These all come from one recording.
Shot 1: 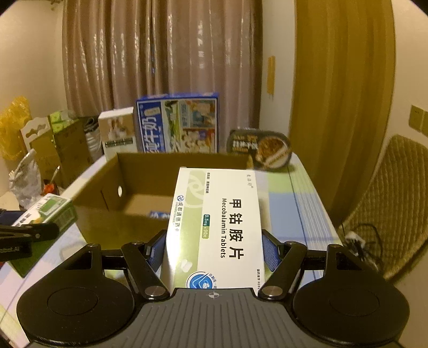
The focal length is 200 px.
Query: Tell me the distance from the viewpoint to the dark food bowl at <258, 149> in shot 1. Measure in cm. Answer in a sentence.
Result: The depth is 60 centimetres.
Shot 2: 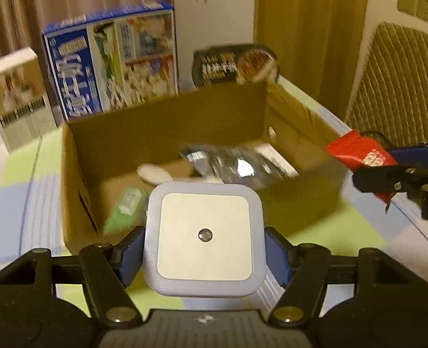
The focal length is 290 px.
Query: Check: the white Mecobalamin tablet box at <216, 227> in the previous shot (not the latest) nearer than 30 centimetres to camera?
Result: Yes.
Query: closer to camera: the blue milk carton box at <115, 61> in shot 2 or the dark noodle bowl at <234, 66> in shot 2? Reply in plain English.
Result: The blue milk carton box, by the look of it.
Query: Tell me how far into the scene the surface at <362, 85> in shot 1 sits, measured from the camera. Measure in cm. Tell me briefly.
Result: Estimated at 56 centimetres.
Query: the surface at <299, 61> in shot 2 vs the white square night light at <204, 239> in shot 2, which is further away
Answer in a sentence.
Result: The surface at <299, 61> in shot 2 is farther.
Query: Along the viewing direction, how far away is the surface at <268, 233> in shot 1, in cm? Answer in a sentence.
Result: It's 12 centimetres away.
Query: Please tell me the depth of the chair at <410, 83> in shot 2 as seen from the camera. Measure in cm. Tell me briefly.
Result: Approximately 72 centimetres.
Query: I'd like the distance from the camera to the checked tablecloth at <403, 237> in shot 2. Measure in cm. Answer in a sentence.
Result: The checked tablecloth at <403, 237> in shot 2 sits about 35 centimetres away.
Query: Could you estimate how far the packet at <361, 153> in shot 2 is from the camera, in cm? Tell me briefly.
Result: About 18 centimetres from the camera.
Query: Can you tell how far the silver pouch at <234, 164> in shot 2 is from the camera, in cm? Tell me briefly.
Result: About 38 centimetres from the camera.
